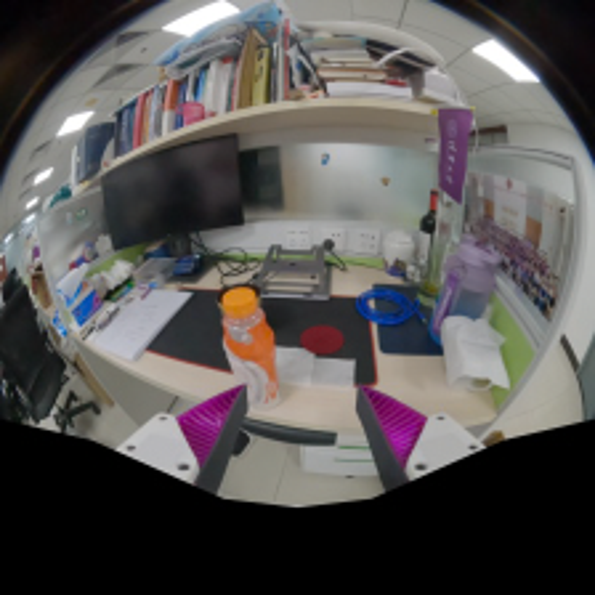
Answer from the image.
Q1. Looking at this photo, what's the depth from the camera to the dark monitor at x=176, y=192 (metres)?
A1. Approximately 0.623 metres.

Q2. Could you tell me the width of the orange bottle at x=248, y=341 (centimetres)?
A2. Somewhere near 6.5 centimetres.

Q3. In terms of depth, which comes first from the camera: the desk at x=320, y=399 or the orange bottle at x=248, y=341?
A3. The orange bottle is the nearer one.

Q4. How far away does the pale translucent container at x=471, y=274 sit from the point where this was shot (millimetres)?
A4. It's roughly 303 millimetres from the lens.

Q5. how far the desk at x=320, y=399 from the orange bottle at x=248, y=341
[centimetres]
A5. That's roughly 17.8 centimetres.

